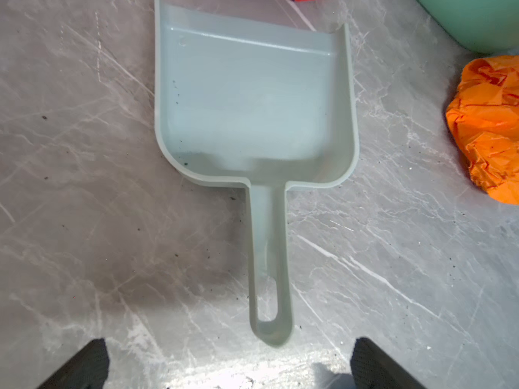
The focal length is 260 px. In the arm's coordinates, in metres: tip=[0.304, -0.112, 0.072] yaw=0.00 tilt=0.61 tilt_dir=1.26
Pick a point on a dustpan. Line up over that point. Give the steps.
Dustpan: pixel (256, 113)
Where the gripper would land: (207, 309)
Offset right in the image ≈ 0.031 m
Offset up in the image ≈ 0.117 m
Image right, in the arm's axes = (cos(yaw), sin(yaw)) = (cos(0.00), sin(0.00)) = (1.000, 0.000)
Image up, in the arm's axes = (-sin(yaw), cos(yaw)) = (0.000, 1.000)
Move = offset right · image right + offset up · image up = 0.031 · (1.000, 0.000) + 0.117 · (0.000, 1.000) = (0.031, 0.117) m
Target = tip + move = (0.304, -0.112) + (0.031, 0.117) = (0.335, 0.005) m
Length of the move = √(0.031² + 0.117²) = 0.121 m
Lined up already (within 0.02 m)? 0.121 ≥ 0.02, so no
